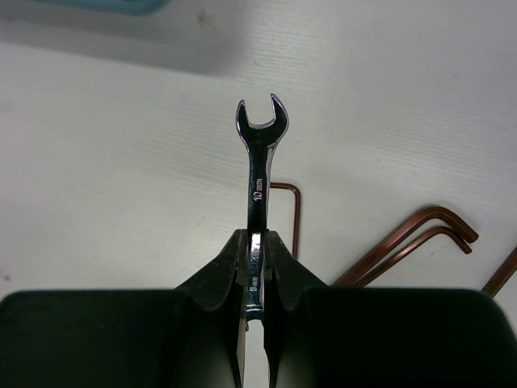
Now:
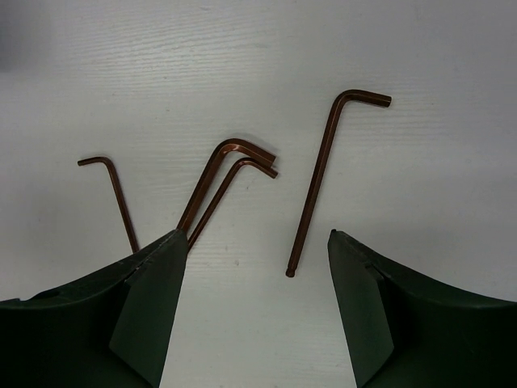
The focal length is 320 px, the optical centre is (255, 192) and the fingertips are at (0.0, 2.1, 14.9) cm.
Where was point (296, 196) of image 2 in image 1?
[479, 274]
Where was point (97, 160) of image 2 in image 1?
[288, 187]
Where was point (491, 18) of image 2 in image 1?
out of view
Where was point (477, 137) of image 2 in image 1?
out of view
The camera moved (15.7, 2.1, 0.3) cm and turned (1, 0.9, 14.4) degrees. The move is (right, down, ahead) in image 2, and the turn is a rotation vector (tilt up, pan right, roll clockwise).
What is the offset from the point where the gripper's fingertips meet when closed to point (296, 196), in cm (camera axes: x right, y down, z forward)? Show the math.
Match in image 1: (479, 274)
Lens distortion: small
Corrected for the turn = (479, 274) rotated by (-1, -0.9, -14.4) degrees = (486, 222)
Parallax in x = 486 − 296 = 190 px
Pixels from centre = 486 − 255 = 231 px
Depth = (focal length × move right − pixels from centre × move ahead) ÷ parallax = (320 × 15.7 − 231 × 0.3) ÷ 190 = (5024 − 69.3) ÷ 190 = 4954.7 ÷ 190 = 26.1 cm
Right of the camera = (x − centre x) × depth ÷ focal length = (296 − 255) × 26.1 ÷ 320 = 3.3 cm
Down from the camera = (y − centre y) × depth ÷ focal length = (196 − 192) × 26.1 ÷ 320 = 0.3 cm
From the fingertips = (right, down, depth) − fingertips = (3.3, 0.3, 26.1) − (0.0, 2.1, 14.9) = (3.3, -1.8, 11.2) cm
If I closed now, would that point be between the fingertips? no
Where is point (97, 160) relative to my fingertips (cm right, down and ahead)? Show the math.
Match in image 1: (288, 187)
Lens distortion: small
Corrected for the turn = (288, 187) rotated by (-1, -0.9, -14.4) degrees = (281, 185)
Parallax in x = 281 − 97 = 184 px
Pixels from centre = 281 − 255 = 26 px
Depth = (focal length × move right − pixels from centre × move ahead) ÷ parallax = (320 × 15.7 − 26 × 0.3) ÷ 184 = (5024 − 7.8) ÷ 184 = 5016.2 ÷ 184 = 27.3 cm
Right of the camera ≈ -13.6 cm
Down from the camera ≈ -2.8 cm
From the fingertips = (right, down, depth) − fingertips = (-13.6, -2.8, 27.3) − (0.0, 2.1, 14.9) = (-13.6, -4.9, 12.4) cm
If I closed now, would that point be between the fingertips? no
